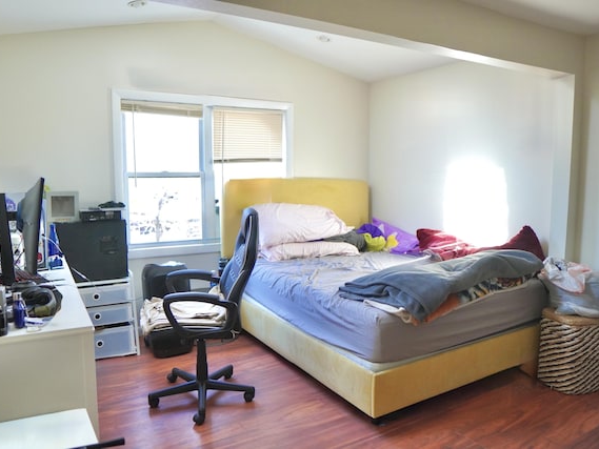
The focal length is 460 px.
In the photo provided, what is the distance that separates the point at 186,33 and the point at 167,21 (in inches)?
7.3

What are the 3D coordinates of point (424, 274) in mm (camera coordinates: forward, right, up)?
(2480, 672, -271)

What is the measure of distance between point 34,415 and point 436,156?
350cm

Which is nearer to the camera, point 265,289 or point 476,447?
point 476,447

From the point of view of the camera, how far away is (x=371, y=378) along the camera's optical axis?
2.31m

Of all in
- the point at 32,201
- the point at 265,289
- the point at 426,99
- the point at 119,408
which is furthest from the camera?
the point at 426,99

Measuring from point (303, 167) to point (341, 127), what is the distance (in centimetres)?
60

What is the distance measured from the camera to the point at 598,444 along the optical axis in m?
2.25

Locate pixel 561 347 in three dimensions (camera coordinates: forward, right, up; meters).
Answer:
(2.77, 1.57, -0.74)

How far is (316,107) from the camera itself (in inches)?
181

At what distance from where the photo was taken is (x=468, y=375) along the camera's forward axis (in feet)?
8.78

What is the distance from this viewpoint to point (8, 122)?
131 inches

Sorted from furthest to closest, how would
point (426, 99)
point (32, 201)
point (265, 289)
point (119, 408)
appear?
point (426, 99) > point (265, 289) > point (119, 408) > point (32, 201)

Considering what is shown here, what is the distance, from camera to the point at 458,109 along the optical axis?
3.87 meters

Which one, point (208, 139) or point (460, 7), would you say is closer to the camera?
point (460, 7)

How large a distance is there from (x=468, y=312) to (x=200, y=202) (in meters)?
2.60

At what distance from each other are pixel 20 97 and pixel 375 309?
9.54 feet

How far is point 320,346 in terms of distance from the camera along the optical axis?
2708mm

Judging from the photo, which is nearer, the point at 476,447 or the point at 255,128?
the point at 476,447

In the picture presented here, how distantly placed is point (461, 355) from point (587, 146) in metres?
1.66

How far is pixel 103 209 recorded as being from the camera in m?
3.45

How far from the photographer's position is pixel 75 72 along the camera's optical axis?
352cm

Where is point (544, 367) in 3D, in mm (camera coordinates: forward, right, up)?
(2877, 1531, -893)
